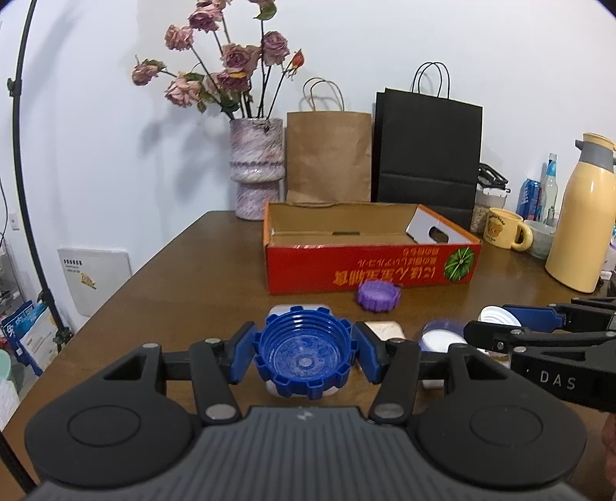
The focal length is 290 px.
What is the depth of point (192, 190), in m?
0.771
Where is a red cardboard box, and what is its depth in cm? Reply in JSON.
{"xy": [322, 247], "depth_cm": 35.7}
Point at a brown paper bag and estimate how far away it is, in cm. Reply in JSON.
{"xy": [328, 145], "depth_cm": 64.6}
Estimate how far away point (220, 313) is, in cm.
33.9
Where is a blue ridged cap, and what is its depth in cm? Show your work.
Location: (307, 350)
Edge pixels: (255, 349), (355, 355)
Size in the image = sqrt((355 - 255)**2 + (355 - 349)**2) = 100 px
Physical size ~ 4.8 cm
Distance from the camera = focal length * physical size / size in the image = 290 * 4.8 / 100 = 13.9 cm
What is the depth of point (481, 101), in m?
0.612
